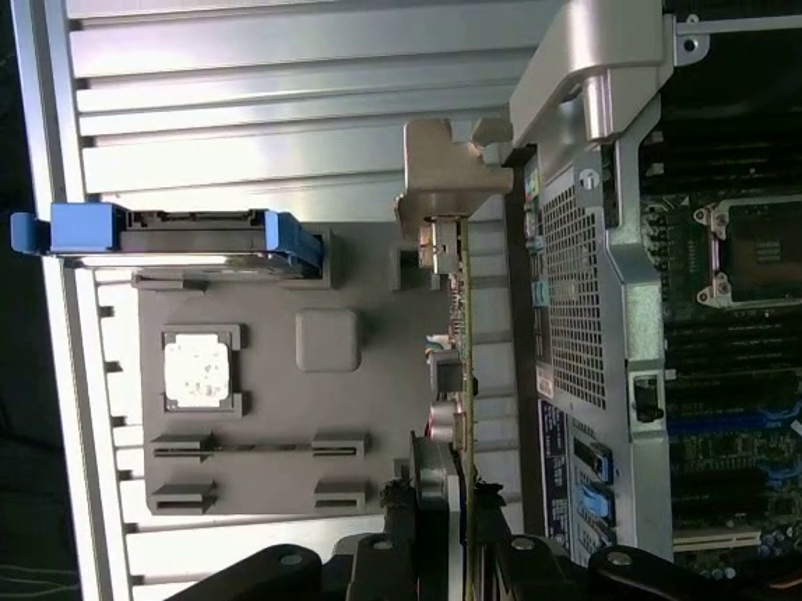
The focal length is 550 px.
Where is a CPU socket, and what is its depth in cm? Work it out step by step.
Pixel: (767, 243)
Opposite edges: (762, 197), (768, 304)
Span in the image = sqrt((768 - 762)**2 + (304 - 197)**2) = 107 px
Physical span ~ 7.4 cm
Distance = focal length * physical span / span in the image = 550 * 7.4 / 107 = 38.0 cm
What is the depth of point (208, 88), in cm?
38.3
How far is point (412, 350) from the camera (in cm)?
39.1
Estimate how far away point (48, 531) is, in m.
1.242
